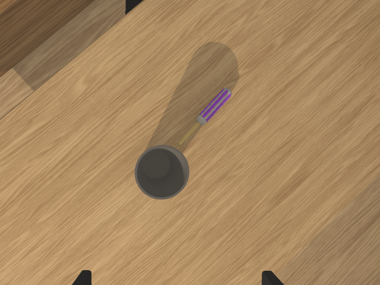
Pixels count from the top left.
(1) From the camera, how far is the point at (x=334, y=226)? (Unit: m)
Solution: It's 1.36 m away.
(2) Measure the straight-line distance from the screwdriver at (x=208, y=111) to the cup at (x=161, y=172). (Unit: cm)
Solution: Close to 12 cm.
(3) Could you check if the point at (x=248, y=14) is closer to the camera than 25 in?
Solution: yes
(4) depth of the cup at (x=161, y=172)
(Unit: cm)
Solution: Its depth is about 46 cm.
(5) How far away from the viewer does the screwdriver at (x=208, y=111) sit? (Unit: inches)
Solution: It's roughly 18 in from the lens.
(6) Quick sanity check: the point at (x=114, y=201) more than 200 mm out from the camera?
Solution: yes
